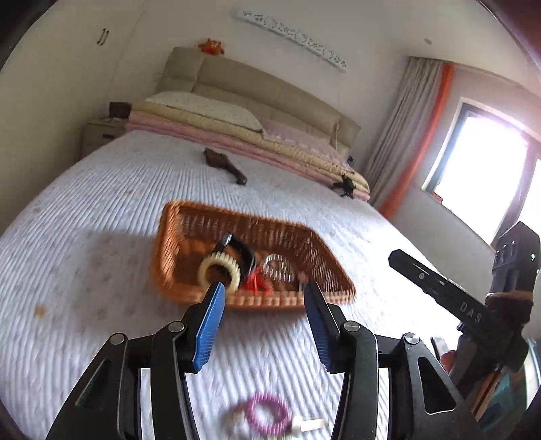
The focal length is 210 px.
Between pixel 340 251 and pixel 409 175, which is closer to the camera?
pixel 340 251

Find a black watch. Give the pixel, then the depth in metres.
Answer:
(242, 250), 0.304 metres

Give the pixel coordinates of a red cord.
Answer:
(255, 283)

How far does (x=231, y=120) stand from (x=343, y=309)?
107.2 cm

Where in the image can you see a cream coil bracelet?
(219, 269)

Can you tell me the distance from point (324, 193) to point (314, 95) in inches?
47.03

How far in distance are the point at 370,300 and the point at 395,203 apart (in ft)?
6.109

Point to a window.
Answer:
(484, 183)

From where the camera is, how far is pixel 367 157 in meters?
2.161

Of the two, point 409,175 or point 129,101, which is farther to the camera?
point 409,175

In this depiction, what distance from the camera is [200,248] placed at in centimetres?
31.9

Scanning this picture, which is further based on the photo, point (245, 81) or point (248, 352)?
point (245, 81)

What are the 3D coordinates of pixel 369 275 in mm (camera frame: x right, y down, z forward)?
(277, 117, 504)

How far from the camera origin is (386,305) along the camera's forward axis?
41.2cm

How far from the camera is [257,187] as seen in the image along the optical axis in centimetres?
71.6

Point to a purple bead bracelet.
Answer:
(267, 411)

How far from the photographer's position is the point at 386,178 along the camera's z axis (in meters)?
1.921

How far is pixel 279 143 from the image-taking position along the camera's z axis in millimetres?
1153

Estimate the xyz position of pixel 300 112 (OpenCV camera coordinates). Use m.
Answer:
(0.298, -1.025, 1.582)

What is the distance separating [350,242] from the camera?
0.645m

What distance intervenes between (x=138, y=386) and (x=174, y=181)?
52.2 centimetres

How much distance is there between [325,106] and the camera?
5.310 ft

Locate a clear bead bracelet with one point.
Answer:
(279,267)
